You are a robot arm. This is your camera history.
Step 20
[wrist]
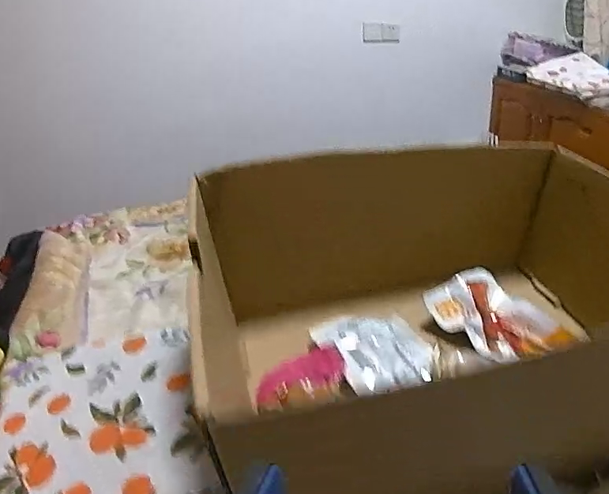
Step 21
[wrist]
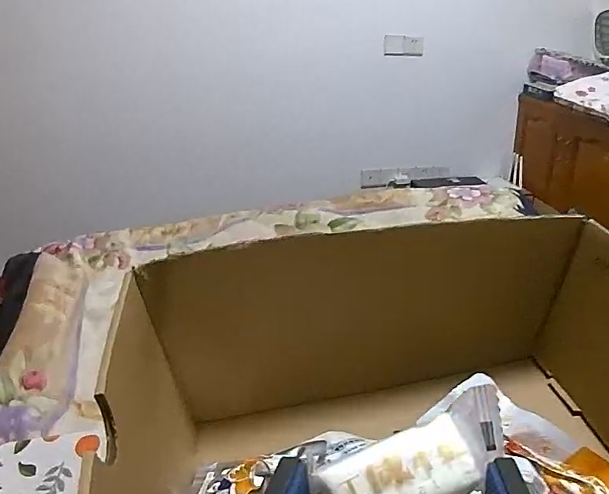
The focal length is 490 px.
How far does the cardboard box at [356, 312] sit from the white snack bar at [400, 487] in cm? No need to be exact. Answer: 20 centimeters.
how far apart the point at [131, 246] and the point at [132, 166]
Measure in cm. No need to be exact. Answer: 84 centimeters.
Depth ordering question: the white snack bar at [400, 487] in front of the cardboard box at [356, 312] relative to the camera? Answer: Yes.
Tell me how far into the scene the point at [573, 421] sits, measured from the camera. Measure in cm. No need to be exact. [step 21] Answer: 28 centimeters.
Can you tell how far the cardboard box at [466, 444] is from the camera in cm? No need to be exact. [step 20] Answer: 17 centimeters.
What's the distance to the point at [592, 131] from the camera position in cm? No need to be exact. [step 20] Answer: 158 centimeters.
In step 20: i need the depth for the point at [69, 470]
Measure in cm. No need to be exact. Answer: 26 centimeters.
